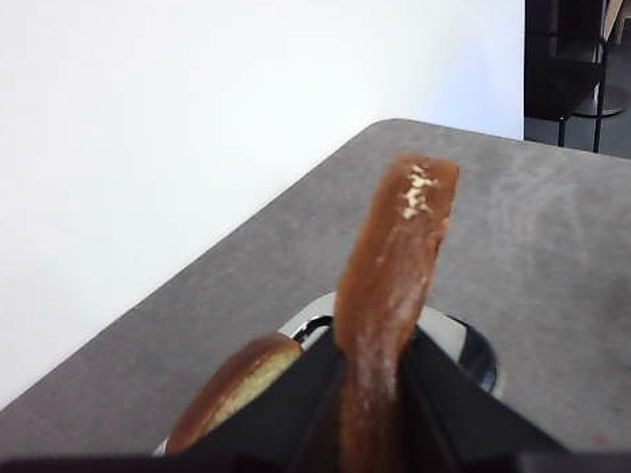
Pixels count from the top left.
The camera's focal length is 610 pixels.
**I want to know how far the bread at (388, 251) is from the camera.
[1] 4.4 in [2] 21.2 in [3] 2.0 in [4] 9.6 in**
1

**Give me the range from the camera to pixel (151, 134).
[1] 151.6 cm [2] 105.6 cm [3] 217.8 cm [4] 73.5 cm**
4

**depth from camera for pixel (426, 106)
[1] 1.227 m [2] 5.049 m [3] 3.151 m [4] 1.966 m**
1

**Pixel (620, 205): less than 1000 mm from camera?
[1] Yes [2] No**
1

